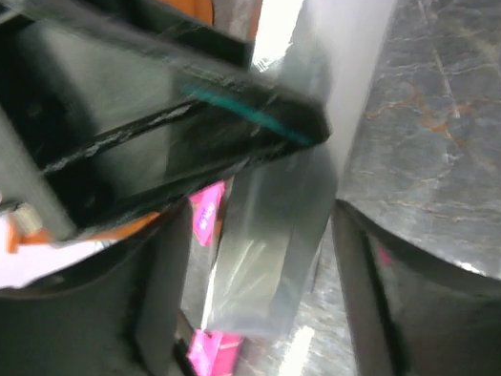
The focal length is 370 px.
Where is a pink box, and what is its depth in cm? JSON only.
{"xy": [215, 351], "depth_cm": 33.1}
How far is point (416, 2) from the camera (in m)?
0.242
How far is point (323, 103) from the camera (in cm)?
11.0
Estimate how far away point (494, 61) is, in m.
0.202
